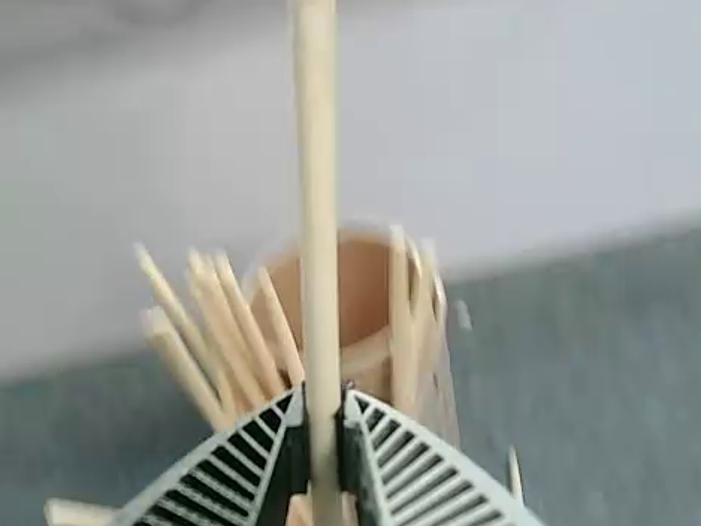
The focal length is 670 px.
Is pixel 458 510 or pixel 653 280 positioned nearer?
pixel 458 510

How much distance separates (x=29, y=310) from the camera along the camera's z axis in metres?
0.546

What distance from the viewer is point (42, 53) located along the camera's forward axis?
43.8 cm

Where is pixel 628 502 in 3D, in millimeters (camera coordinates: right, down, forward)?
(153, 132, 364)

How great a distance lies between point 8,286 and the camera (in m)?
0.532

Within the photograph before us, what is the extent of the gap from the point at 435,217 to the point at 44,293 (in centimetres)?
31.8

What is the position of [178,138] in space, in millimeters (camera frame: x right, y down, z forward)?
(-120, -87, 479)

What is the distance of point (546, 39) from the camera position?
0.472 metres

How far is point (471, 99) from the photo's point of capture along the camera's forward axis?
491 mm

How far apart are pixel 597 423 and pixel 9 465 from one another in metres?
0.427

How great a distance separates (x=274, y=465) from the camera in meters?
0.105

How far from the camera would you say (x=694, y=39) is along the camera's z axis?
0.481m

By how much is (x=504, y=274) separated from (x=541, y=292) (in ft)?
0.124

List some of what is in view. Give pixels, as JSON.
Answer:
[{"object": "basket", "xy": [437, 375]}]

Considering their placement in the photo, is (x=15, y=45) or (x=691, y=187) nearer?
(x=15, y=45)

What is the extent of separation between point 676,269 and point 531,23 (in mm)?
204

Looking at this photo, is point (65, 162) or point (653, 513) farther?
point (65, 162)

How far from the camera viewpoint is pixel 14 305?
0.543m
